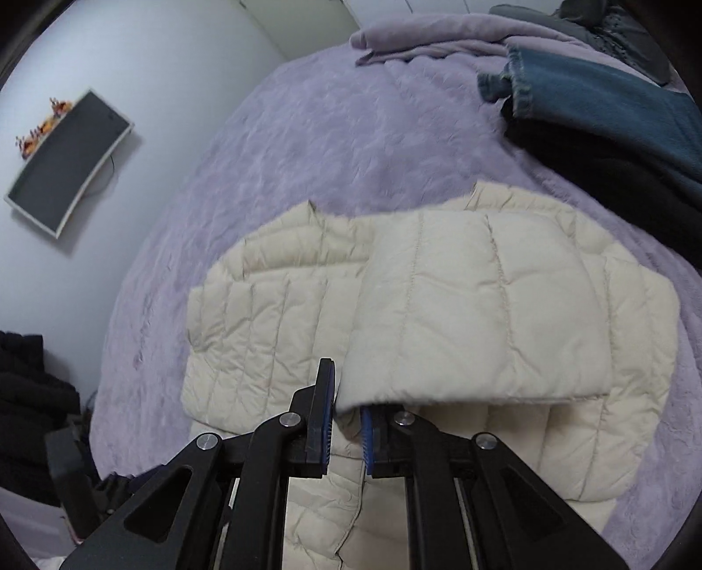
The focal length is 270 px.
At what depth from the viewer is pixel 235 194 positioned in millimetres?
443

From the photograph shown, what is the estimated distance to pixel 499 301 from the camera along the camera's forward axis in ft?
0.324

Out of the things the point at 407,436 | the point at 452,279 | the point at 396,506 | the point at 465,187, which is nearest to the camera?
the point at 407,436

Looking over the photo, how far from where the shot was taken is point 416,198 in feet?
0.796

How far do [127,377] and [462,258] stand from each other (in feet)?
1.886

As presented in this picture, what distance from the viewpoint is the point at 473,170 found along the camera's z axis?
22.9 centimetres

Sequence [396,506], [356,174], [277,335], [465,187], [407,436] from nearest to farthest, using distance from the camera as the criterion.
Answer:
1. [407,436]
2. [396,506]
3. [277,335]
4. [465,187]
5. [356,174]

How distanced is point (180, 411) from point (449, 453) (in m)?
0.339

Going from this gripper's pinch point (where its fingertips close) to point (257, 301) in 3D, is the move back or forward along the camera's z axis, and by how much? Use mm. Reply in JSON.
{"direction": "forward", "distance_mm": 73}

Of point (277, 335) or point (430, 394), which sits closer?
point (430, 394)

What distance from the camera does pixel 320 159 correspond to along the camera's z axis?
0.366 metres

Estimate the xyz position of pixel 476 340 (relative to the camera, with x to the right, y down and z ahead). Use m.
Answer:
(0.050, 0.016, 0.093)

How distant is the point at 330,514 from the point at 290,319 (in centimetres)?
14.5

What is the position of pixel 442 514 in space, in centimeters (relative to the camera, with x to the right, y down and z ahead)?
(2.0, 4.5, 4.0)

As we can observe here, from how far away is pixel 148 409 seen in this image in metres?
0.315

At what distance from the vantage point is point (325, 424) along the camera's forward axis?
77 millimetres

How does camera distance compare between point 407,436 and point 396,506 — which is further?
point 396,506

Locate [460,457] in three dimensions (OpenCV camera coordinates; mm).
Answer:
(33, 45, 62)

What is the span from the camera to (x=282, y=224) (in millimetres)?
231

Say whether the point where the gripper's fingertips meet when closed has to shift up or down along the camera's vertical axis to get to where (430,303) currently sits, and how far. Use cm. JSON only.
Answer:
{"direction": "up", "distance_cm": 3.4}

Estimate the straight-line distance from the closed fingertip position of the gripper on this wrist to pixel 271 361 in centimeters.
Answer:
9.7

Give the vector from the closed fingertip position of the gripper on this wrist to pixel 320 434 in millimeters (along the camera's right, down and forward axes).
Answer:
(-8, 4, -57)

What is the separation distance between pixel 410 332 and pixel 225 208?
0.442m

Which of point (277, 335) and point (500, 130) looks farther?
point (500, 130)

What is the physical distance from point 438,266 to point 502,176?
0.600 feet

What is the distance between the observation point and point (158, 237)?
0.560 m

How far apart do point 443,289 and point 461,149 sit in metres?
0.229
